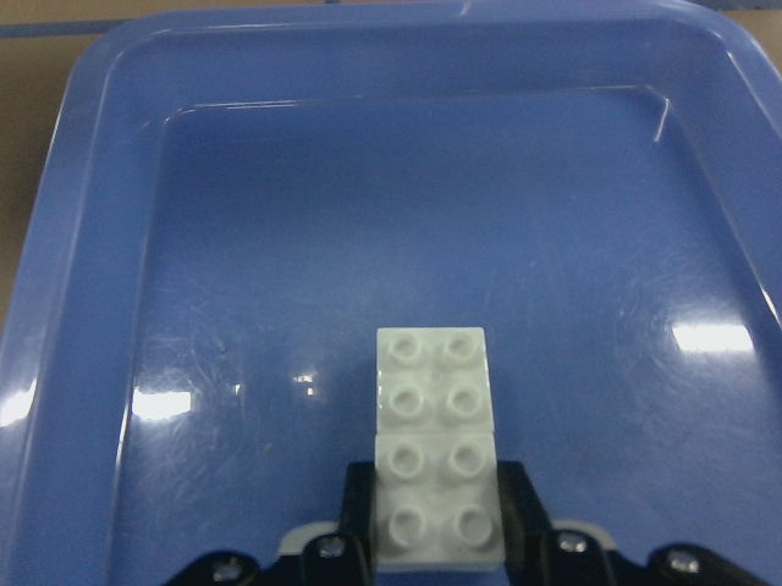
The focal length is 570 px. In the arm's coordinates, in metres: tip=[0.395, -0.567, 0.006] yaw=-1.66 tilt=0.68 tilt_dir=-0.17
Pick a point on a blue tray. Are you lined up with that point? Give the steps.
Blue tray: pixel (136, 244)
Where the gripper would land if it went straight down: (435, 497)
Error right in the image: about -0.103 m
Error up in the image: about 0.089 m
Image right, in the arm's axes = (cos(yaw), sin(yaw)) = (cos(-1.66), sin(-1.66)) = (-0.089, -0.996)
Image up, in the arm's axes = (-sin(yaw), cos(yaw)) = (0.996, -0.089)
Move = error right * image right + error up * image up = -0.103 * (-0.089, -0.996) + 0.089 * (0.996, -0.089) = (0.098, 0.095) m
Goal = tip + move = (0.395, -0.567) + (0.098, 0.095) = (0.493, -0.472) m
Length of the move = sqrt(0.098^2 + 0.095^2) = 0.136 m
Lined up (within 0.02 m)? 0.136 >= 0.02, so no
